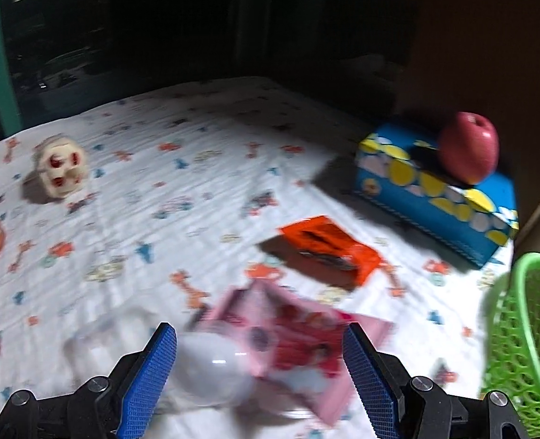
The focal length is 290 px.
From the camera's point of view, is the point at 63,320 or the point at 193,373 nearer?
the point at 193,373

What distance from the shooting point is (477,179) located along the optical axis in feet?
0.919

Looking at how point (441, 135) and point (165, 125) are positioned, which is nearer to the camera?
point (441, 135)

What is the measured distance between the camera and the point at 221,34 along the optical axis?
0.634m

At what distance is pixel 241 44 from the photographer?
690 mm

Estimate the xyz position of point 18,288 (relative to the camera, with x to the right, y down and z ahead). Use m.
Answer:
(-0.287, 0.068, 0.229)

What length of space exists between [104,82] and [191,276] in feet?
1.622

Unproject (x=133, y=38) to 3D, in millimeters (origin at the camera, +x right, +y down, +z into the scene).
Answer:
(-281, -396, 479)

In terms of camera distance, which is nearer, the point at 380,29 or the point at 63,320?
the point at 63,320

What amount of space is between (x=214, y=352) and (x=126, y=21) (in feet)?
2.048

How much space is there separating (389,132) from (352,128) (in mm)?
207

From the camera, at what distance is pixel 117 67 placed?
494 mm

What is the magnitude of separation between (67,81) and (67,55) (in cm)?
5.5

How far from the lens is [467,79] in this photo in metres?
0.331

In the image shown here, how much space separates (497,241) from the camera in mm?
271

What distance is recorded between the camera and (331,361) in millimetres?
163

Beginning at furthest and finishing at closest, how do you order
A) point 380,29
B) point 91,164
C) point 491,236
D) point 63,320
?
point 380,29, point 91,164, point 491,236, point 63,320

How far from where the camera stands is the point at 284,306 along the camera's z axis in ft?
0.658

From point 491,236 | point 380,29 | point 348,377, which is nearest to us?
point 348,377

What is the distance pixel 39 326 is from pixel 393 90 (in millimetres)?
721

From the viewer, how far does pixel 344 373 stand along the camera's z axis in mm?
155

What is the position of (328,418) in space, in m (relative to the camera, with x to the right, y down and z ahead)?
(0.037, 0.117, 0.141)

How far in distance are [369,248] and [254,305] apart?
0.159 metres
